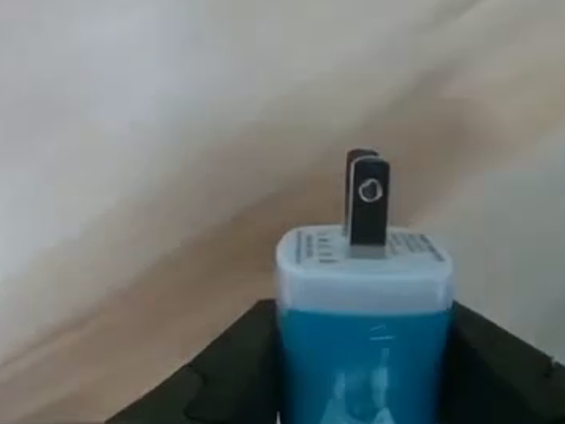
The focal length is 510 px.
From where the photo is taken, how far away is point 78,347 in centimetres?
12.3

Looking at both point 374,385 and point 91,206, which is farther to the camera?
point 91,206

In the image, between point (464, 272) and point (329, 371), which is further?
point (464, 272)

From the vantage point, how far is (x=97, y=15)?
0.113 m

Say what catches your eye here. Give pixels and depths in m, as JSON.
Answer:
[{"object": "blue-and-white charger", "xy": [363, 340], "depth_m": 0.080}]

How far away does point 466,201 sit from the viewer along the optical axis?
0.130 m

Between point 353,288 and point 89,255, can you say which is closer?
point 353,288

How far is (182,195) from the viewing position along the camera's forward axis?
12.1 centimetres

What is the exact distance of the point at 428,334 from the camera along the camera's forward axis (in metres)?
0.080

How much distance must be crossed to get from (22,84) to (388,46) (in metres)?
0.082

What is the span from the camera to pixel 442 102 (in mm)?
125

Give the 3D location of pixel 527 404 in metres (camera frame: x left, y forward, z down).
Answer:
(-0.030, 0.060, 0.023)

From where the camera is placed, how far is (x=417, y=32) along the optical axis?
122mm

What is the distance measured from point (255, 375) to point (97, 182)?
6.5cm

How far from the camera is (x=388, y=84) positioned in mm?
123

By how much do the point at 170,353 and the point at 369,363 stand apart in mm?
62

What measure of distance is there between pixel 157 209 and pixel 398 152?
5.9cm

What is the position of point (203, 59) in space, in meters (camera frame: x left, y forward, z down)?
(0.017, 0.117, -0.034)
